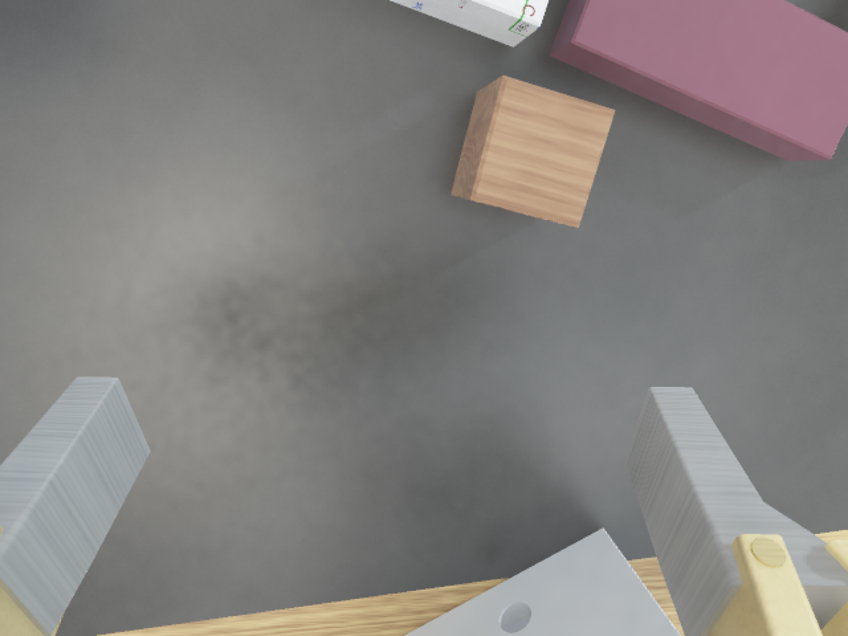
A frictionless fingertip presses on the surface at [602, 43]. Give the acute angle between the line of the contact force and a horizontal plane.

90 degrees

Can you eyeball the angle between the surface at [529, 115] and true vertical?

90 degrees

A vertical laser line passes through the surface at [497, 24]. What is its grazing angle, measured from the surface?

0 degrees

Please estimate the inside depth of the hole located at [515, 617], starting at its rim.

9 mm

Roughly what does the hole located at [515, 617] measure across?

13 mm

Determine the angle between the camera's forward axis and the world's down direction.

16 degrees

